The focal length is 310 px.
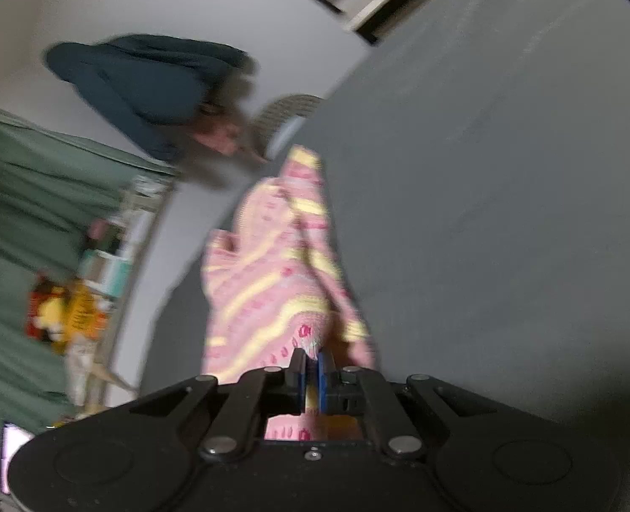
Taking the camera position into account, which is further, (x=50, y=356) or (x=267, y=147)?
(x=267, y=147)

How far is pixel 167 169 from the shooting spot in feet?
4.451

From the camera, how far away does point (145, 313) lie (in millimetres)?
1000

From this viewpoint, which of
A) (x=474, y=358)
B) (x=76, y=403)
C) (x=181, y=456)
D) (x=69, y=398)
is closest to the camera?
(x=181, y=456)

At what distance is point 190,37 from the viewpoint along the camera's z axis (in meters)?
1.192

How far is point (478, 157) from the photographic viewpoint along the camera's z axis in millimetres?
145

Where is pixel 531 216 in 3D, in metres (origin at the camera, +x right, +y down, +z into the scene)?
(0.092, -0.019, 0.109)

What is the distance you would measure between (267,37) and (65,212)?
1.441m

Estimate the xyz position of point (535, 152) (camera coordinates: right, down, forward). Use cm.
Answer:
(10.4, -5.1, 11.6)

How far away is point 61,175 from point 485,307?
70.12 inches

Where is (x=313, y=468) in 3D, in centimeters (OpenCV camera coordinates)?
(0.0, 4.3, 5.3)

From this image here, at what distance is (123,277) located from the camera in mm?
1063

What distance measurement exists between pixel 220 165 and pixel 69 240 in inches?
40.22

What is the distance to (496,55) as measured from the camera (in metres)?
0.156

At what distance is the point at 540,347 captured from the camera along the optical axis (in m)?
0.087

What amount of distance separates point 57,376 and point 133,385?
2.191 ft

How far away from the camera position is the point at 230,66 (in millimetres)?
1243

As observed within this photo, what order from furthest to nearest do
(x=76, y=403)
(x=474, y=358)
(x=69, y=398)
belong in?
(x=69, y=398) → (x=76, y=403) → (x=474, y=358)

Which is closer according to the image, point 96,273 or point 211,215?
point 96,273

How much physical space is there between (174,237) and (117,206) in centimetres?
48.4

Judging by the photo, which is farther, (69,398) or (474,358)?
(69,398)

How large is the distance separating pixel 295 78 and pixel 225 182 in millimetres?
678

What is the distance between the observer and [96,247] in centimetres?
138.4
